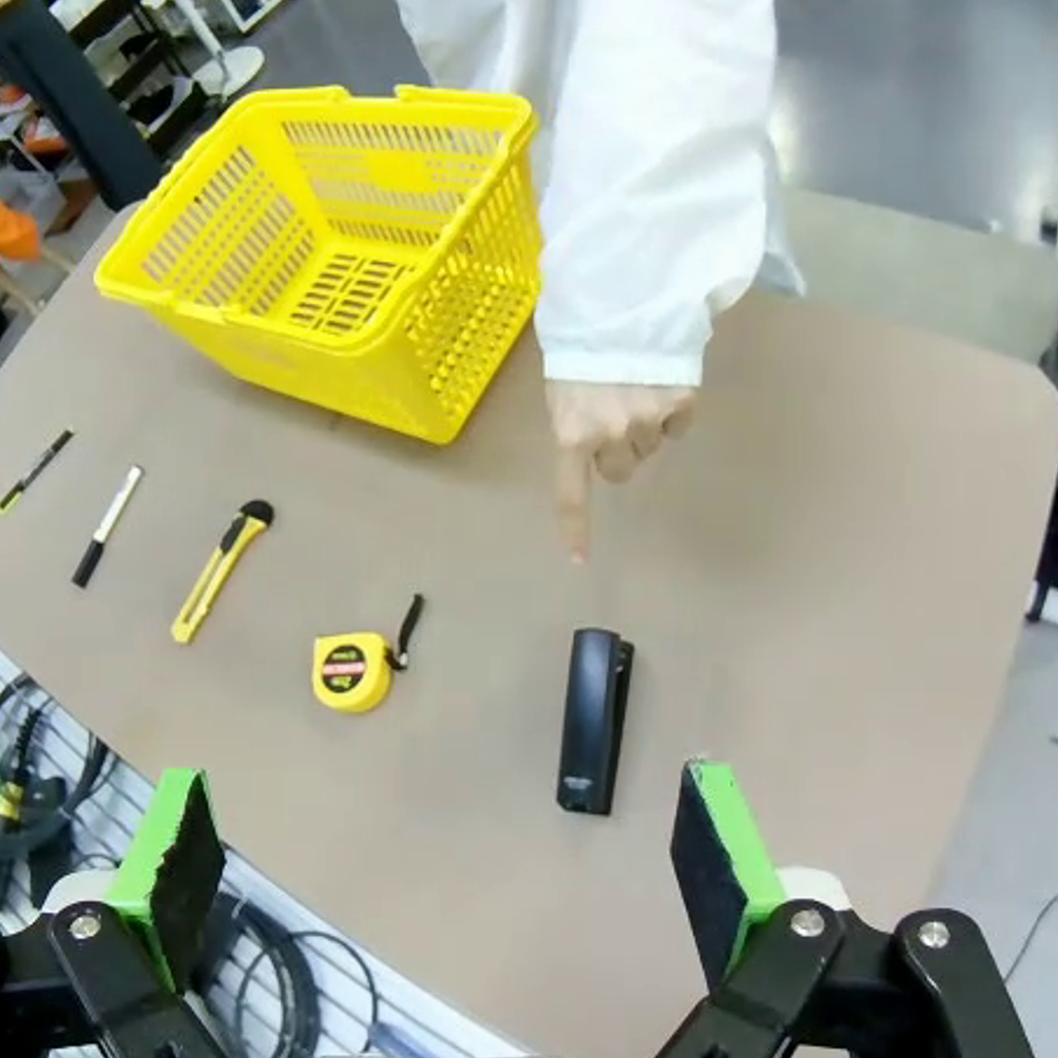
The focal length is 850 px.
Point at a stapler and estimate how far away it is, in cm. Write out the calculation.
Location: (595, 719)
Opposite edges: (582, 814), (605, 630)
Size in pixels = √((605 − 582)² + (814 − 630)²) = 185 px
Real size ≈ 11.7 cm
Distance = focal length × real size ÷ size in pixels = 850 × 11.7 ÷ 185 = 53.8 cm
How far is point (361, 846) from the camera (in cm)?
57.7
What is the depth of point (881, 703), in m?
0.488
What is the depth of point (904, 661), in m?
0.493
